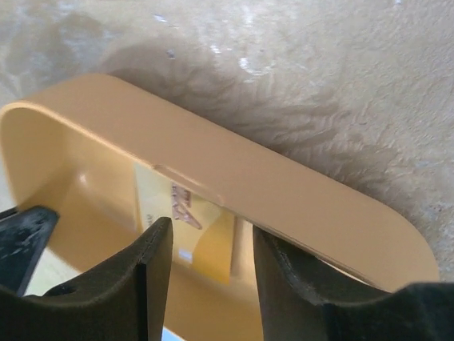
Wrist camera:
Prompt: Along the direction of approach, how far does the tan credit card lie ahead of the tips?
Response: 11 mm

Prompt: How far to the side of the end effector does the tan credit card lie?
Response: 4 mm to the left

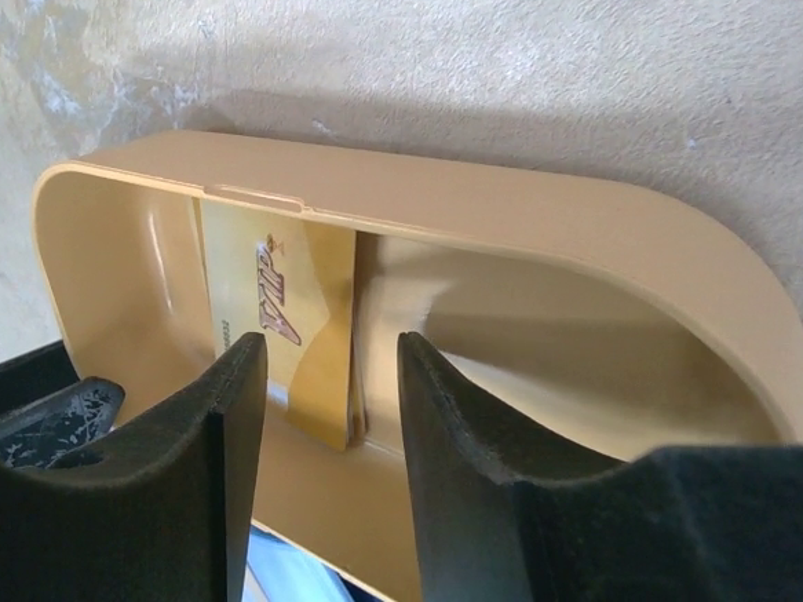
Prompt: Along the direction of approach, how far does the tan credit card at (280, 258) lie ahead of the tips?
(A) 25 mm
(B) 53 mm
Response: (A) 25 mm

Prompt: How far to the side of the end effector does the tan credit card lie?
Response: 14 mm to the left

